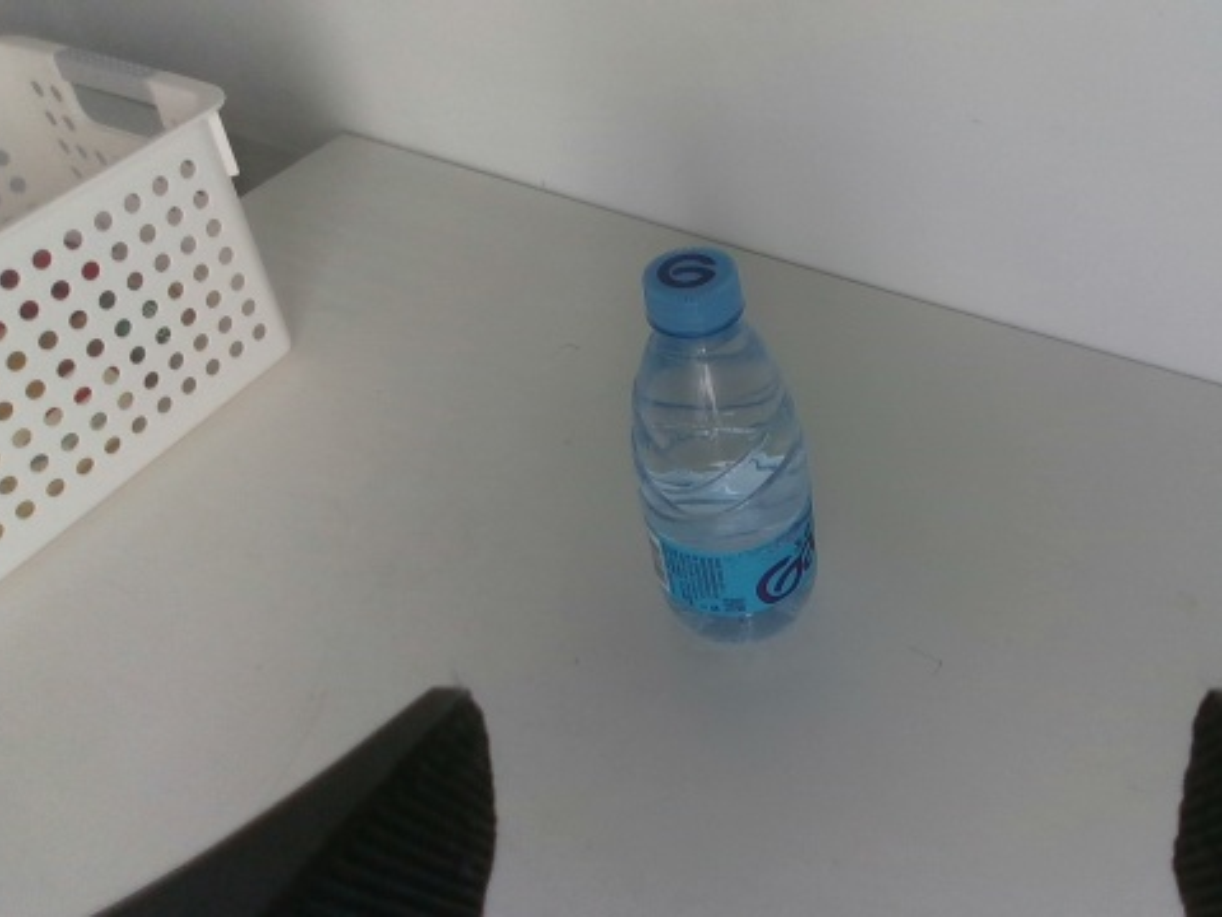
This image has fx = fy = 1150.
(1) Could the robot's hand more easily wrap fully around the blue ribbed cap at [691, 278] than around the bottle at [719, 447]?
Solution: yes
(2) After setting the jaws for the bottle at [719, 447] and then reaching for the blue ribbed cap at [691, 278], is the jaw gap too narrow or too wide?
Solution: too wide
